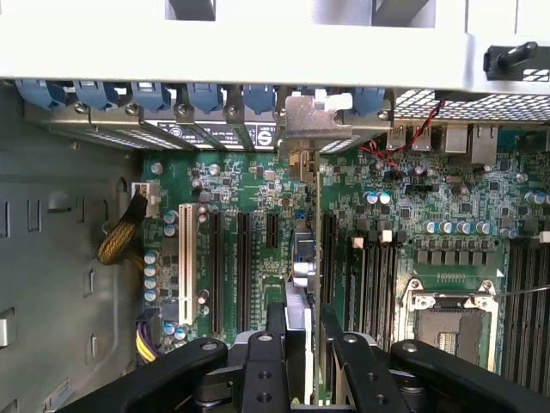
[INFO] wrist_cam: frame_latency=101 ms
How far is point (473, 295) from where the picture was taken? Measure in centimetres.
=> around 25.0 cm
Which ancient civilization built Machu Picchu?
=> The Inca
Give an estimate of the distance between the retaining clips at pixel (155, 94) and the green motherboard at pixel (249, 185). Measure in centimetres.
=> around 12.9 cm
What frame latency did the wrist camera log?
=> 101 ms
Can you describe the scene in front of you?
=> You are looking down into an open metal computer case with a large circuit board inside. Your black gripper reaches in from the bottom edge, with a thin card seen edge-on between its fingers. Expansion slots, cables and a row of slot covers surround it.
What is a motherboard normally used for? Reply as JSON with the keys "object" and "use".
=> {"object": "motherboard", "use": "connecting a computer's components so they can work together"}
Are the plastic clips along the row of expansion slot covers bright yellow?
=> No, the clips along the slot covers are blue.
